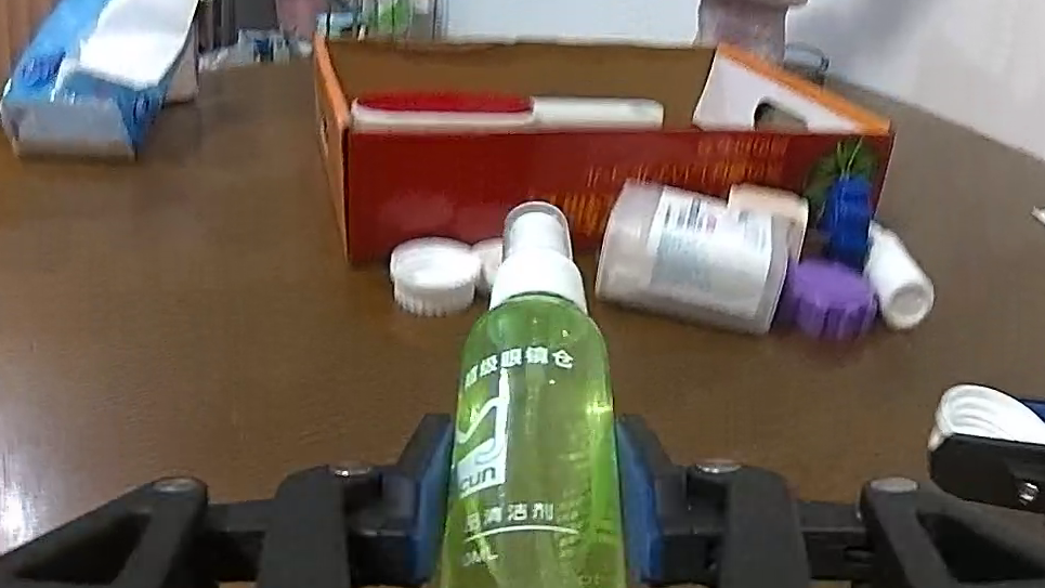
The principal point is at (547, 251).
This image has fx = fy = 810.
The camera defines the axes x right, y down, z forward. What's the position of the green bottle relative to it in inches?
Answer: 0.0, 2.0, 4.6
